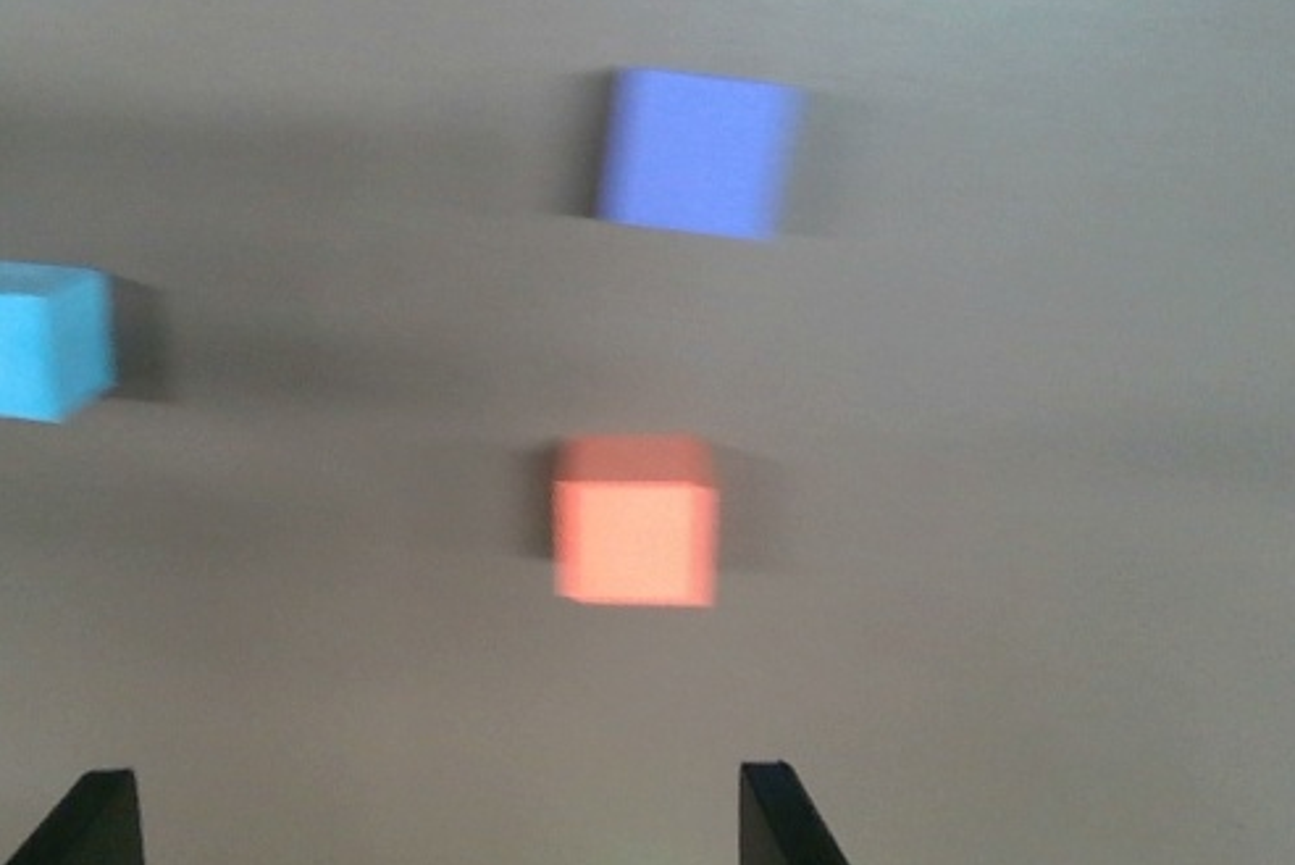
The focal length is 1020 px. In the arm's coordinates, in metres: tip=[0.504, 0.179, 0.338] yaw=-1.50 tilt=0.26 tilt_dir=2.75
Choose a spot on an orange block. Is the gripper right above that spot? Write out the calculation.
Orange block: pixel (634, 492)
Where the gripper would land: (562, 288)
Gap right in the image: about 0.037 m
Gap up in the image: about -0.082 m
Image right, in the arm's axes = (cos(yaw), sin(yaw)) = (cos(-1.50), sin(-1.50)) = (0.071, -0.997)
Image up, in the arm's axes = (-sin(yaw), cos(yaw)) = (0.997, 0.071)
Move = gap right * image right + gap up * image up = 0.037 * (0.071, -0.997) + (-0.082) * (0.997, 0.071) = (-0.079, -0.043) m
New position = tip + move = (0.504, 0.179) + (-0.079, -0.043) = (0.425, 0.136) m
Length of the move = sqrt((-0.079)^2 + (-0.043)^2) = 0.090 m
Lined up (within 0.02 m)? 0.090 >= 0.02, so no
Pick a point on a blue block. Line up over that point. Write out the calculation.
Blue block: pixel (14, 335)
Where the gripper would land: (562, 288)
Gap right in the image: about -0.246 m
Gap up in the image: about -0.011 m
Image right, in the arm's axes = (cos(yaw), sin(yaw)) = (cos(-1.50), sin(-1.50)) = (0.071, -0.997)
Image up, in the arm's axes = (-sin(yaw), cos(yaw)) = (0.997, 0.071)
Move = gap right * image right + gap up * image up = -0.246 * (0.071, -0.997) + (-0.011) * (0.997, 0.071) = (-0.028, 0.244) m
New position = tip + move = (0.504, 0.179) + (-0.028, 0.244) = (0.476, 0.423) m
Length of the move = sqrt((-0.028)^2 + 0.244^2) = 0.246 m
Already lined up (within 0.02 m)? 0.246 >= 0.02, so no
